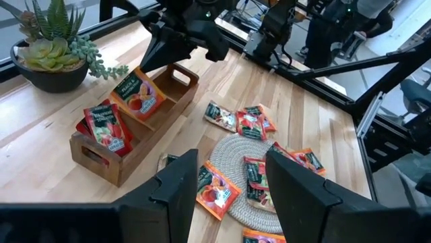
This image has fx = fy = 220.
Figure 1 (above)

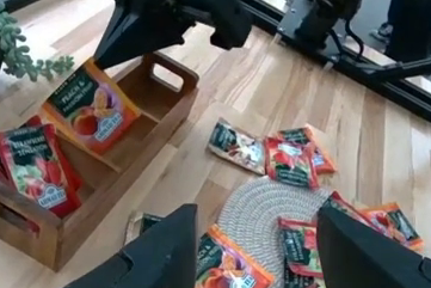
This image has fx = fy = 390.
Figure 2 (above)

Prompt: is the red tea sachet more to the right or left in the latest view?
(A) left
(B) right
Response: (A)

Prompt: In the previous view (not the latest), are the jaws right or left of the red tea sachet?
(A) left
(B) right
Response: (B)

